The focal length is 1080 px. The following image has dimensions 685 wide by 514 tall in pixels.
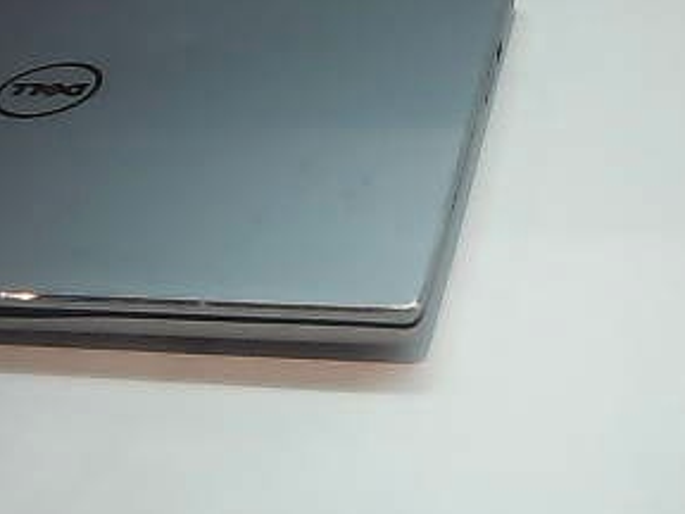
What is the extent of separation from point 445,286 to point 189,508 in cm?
10.0

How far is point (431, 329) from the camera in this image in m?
0.307

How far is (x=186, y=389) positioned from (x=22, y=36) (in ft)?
0.700

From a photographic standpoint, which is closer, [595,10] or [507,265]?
[507,265]

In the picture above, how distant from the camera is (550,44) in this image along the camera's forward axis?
43.0 centimetres

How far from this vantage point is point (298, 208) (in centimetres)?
32.9

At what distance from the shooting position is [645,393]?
0.274 metres

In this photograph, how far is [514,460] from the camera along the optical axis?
26.4 centimetres

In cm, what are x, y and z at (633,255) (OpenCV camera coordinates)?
(8.7, 0.0, 31.8)

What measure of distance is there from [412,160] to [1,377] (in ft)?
0.450

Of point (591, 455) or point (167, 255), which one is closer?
point (591, 455)

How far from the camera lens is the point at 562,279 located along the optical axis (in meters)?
0.315

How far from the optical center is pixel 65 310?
313mm

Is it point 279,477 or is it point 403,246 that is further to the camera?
point 403,246

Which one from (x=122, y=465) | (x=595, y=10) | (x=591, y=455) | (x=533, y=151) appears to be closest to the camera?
(x=591, y=455)

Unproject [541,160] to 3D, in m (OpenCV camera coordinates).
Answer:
(0.068, -0.033, 0.366)

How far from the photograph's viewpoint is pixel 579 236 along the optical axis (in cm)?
32.9

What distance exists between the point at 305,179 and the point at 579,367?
0.107 meters

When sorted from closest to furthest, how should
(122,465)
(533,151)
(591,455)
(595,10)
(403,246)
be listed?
1. (591,455)
2. (122,465)
3. (403,246)
4. (533,151)
5. (595,10)

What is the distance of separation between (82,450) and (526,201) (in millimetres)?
156

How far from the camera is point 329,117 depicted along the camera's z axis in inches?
14.49

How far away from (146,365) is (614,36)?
234 mm

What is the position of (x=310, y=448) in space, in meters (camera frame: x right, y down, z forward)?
(-0.008, 0.049, 0.277)
